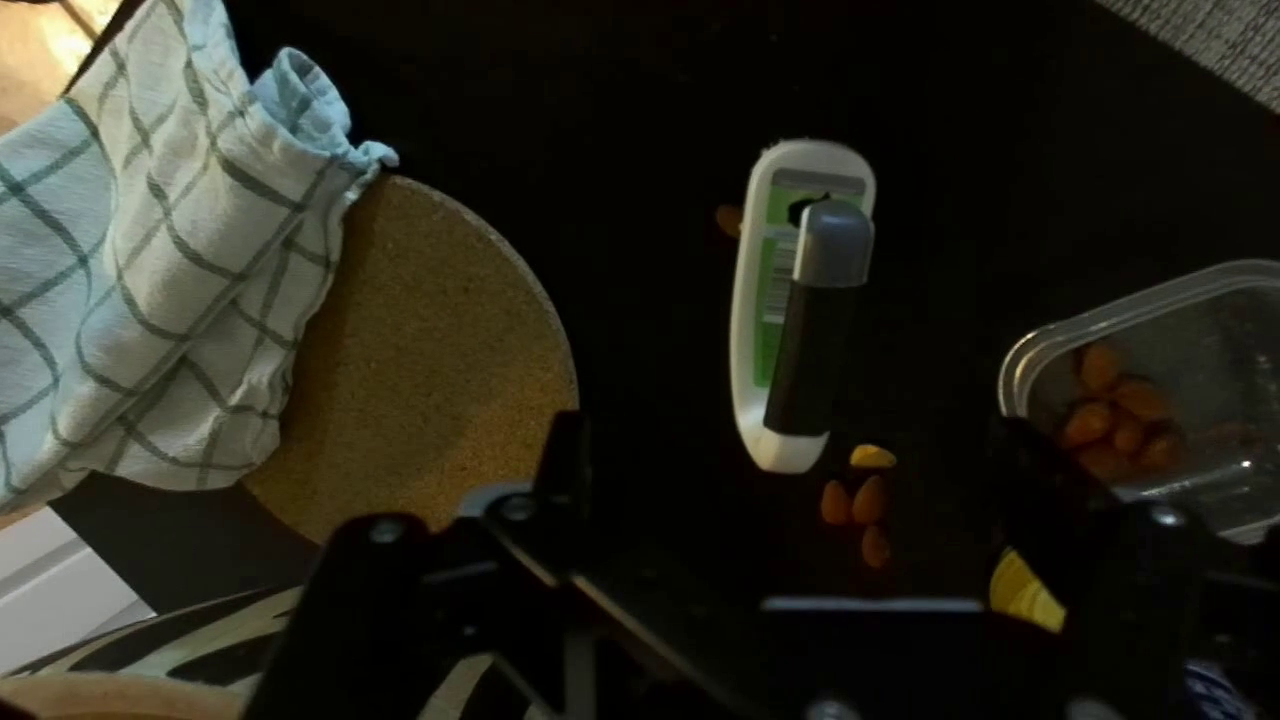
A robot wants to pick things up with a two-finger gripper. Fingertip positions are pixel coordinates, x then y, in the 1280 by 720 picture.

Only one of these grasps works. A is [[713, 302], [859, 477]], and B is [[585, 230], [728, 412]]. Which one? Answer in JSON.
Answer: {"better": "A", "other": "misses"}

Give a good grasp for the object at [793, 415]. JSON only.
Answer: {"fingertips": [[719, 246], [907, 392]]}

